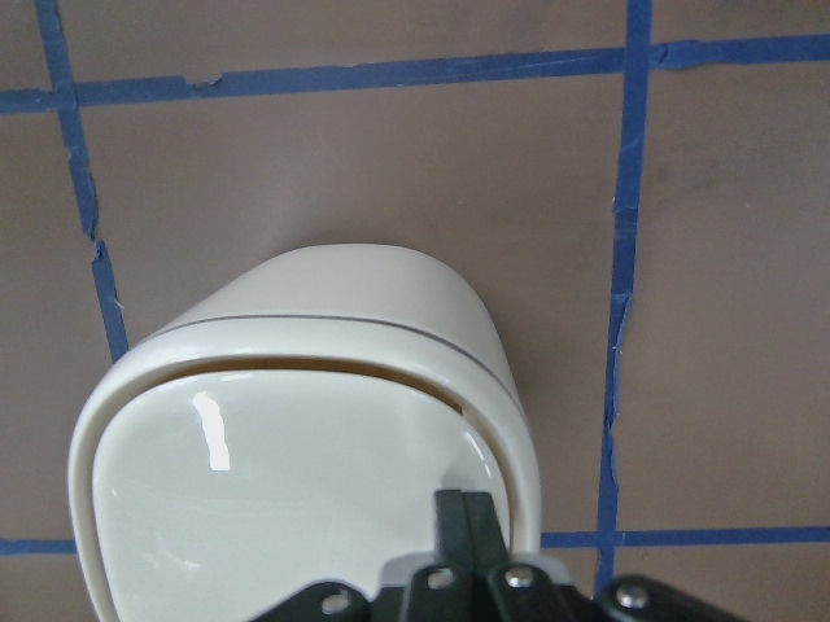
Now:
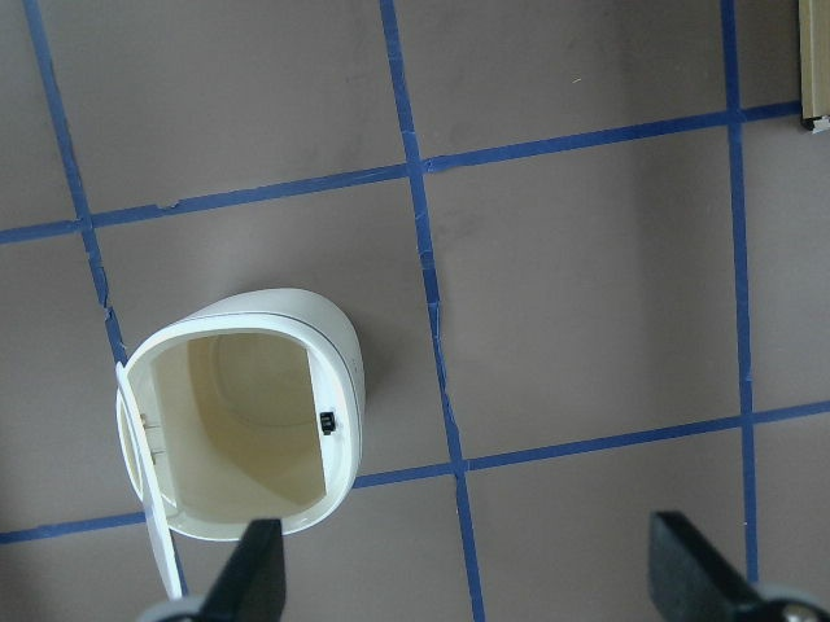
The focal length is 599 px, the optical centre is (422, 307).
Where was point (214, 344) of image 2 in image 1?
hidden
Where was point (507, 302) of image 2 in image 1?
[743, 307]
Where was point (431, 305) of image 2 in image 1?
[616, 297]
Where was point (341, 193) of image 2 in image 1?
[501, 91]
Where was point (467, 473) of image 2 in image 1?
[618, 550]
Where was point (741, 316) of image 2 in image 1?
out of view
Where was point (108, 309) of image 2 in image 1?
[97, 243]
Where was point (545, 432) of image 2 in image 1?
[751, 507]
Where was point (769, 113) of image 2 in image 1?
out of view
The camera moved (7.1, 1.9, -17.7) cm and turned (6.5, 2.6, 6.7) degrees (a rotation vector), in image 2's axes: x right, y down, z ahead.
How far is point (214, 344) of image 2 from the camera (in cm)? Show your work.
Match in image 1: hidden, so can't triangulate
Depth by eye ~ 44.4 cm
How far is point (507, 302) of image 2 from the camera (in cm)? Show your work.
Match in image 1: (743, 307)
Lens distortion: small
Without the rotation = (743, 307) rotated by (-6.5, -2.6, -6.7) degrees = (712, 339)
Disparity in x = 712 - 507 = 205 px
Pixels from centre = 712 - 422 = 290 px
Depth = (focal length * move right - pixels from centre * move ahead) / disparity = (599 * 7.1 - 290 * (-17.7)) / 205 = (4252.9 - (-5133)) / 205 = 9385.9 / 205 = 45.8 cm
